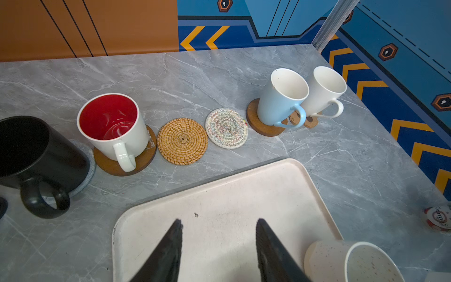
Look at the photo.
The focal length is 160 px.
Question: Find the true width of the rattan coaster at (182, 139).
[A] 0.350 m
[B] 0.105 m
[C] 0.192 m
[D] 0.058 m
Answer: [B] 0.105 m

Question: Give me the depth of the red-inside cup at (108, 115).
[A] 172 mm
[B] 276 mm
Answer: [B] 276 mm

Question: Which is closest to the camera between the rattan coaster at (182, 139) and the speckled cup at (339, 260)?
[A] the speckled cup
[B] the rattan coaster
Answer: [A] the speckled cup

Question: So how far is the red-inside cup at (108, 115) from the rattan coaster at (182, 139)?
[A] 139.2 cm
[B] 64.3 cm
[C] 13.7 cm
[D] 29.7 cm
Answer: [C] 13.7 cm

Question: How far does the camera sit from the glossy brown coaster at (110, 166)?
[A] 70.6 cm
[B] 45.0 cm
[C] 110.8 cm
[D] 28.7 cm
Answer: [D] 28.7 cm

